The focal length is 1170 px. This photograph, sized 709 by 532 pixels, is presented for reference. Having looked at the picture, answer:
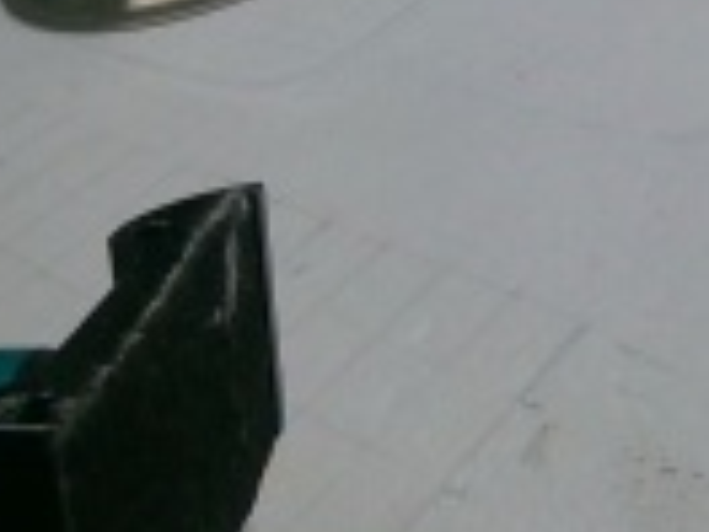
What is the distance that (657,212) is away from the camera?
0.262m

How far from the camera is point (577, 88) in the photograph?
30.8 centimetres

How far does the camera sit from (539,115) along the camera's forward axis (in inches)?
11.93

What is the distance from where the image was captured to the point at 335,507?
224 mm

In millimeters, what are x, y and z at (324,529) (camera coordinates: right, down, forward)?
(-4, 48, 222)

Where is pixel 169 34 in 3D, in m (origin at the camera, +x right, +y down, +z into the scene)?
(-0.059, -0.077, 0.396)

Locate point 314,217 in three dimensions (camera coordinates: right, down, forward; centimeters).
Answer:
(-0.9, -1.2, 29.6)

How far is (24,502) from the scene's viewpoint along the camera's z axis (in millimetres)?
74

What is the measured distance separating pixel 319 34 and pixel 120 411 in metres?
0.300

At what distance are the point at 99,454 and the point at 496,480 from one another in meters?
0.151

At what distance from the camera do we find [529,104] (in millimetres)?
309

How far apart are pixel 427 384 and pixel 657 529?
0.061 m

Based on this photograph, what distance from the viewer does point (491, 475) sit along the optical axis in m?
0.219

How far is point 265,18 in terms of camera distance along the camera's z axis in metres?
0.387

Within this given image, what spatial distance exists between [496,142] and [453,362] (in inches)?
3.06

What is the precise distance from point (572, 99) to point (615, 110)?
0.044 feet

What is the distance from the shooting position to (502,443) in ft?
0.736

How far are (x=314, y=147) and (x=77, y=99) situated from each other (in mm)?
95
